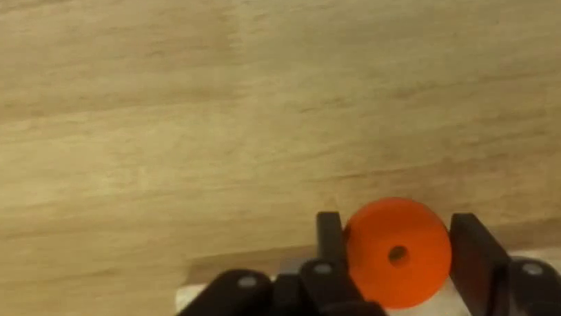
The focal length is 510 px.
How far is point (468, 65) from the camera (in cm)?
19.7
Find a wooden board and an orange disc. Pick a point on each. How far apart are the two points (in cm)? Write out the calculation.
Wooden board: at (140, 96), depth ~ 20.8 cm
Orange disc: at (395, 231), depth ~ 16.2 cm
Difference across the image ~ 10.9 cm
Depth difference = 20.8 - 16.2 = 4.6 cm
Total distance = sqrt(difference across the image**2 + depth difference**2) = sqrt(10.9**2 + 4.6**2) = 11.8 cm
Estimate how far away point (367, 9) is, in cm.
20.0
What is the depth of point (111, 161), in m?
0.209
